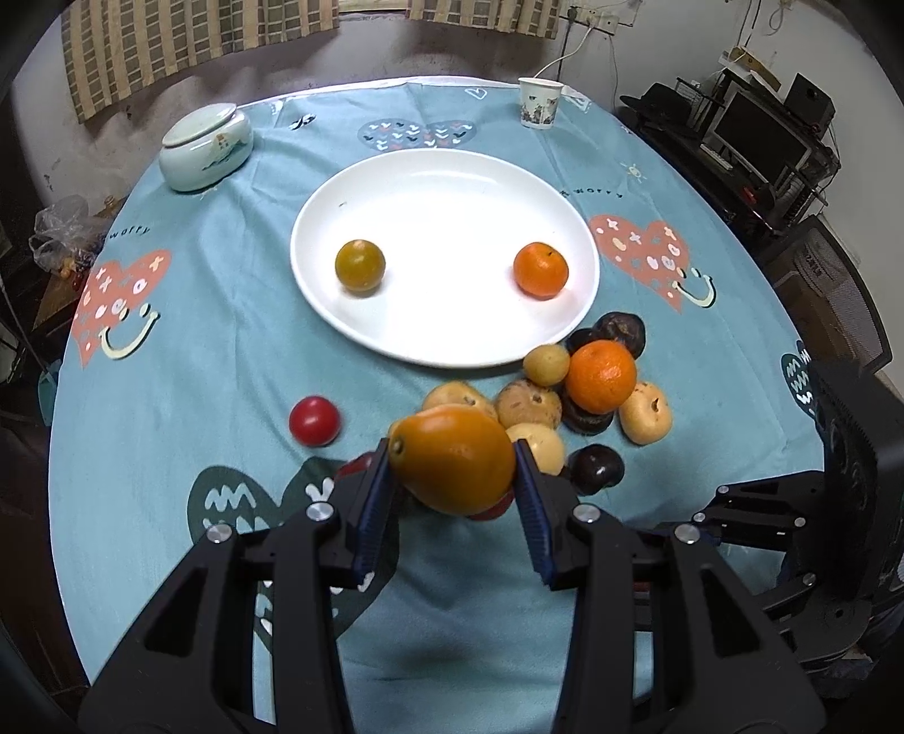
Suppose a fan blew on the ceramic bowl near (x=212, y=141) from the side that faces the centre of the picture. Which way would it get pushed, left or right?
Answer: left
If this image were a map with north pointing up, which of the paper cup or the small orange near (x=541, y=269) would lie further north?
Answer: the paper cup
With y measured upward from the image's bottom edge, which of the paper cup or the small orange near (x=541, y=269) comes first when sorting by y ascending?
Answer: the small orange
